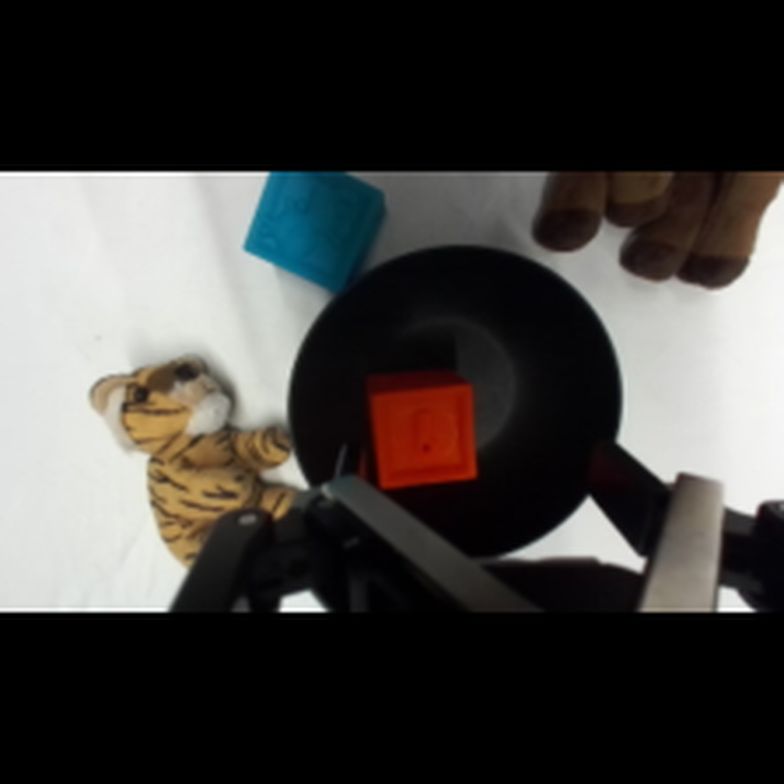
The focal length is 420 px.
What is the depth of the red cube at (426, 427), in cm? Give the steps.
True size ≈ 4.8 cm
Opposite edges: (373, 433), (474, 423)
Apparent size = √((474 − 373)² + (433 − 423)²) = 101 px
Depth = focal length × true size / apparent size = 420 × 4.8 / 101 = 20.0 cm
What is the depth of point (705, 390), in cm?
27.5
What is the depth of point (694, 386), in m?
0.275
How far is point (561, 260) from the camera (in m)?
0.260
